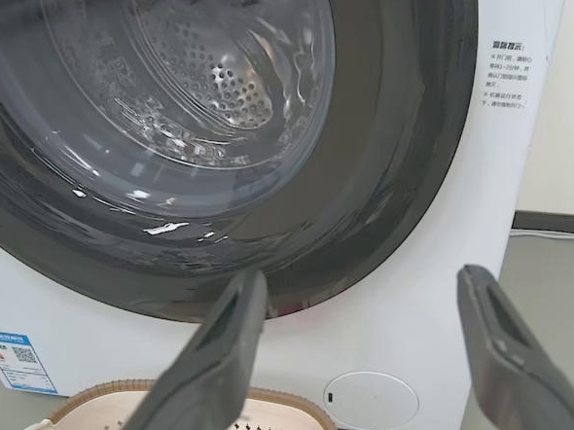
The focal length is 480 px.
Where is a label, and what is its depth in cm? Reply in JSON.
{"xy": [503, 94], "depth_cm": 37.6}
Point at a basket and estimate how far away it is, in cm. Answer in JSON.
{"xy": [282, 422], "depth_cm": 51.0}
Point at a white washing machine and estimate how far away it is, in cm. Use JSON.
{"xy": [192, 51], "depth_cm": 42.0}
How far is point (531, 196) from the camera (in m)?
1.00
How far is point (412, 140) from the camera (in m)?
0.37
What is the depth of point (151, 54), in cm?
42.5
